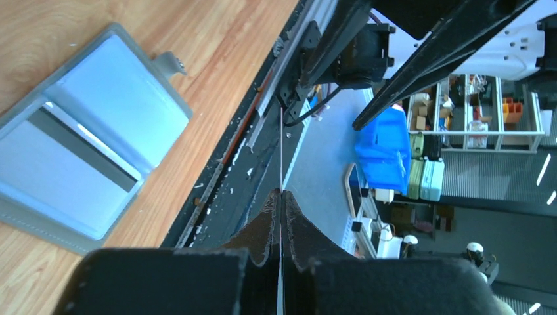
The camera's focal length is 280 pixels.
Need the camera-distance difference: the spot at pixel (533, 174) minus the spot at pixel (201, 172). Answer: Measured from the camera, the spot at pixel (533, 174) sits behind the spot at pixel (201, 172) by 3.52 metres.
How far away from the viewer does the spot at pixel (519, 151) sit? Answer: Seen from the camera, the spot at pixel (519, 151) lies at a depth of 4.01 metres.
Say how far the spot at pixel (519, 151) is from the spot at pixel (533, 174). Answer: The segment joining the spot at pixel (519, 151) and the spot at pixel (533, 174) has a length of 0.37 metres.
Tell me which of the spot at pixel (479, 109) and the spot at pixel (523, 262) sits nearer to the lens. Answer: When the spot at pixel (479, 109) and the spot at pixel (523, 262) are compared by distance to the camera, the closer is the spot at pixel (523, 262).
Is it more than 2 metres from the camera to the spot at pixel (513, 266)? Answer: yes
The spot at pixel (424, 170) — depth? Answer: The camera is separated from the spot at pixel (424, 170) by 3.94 metres.
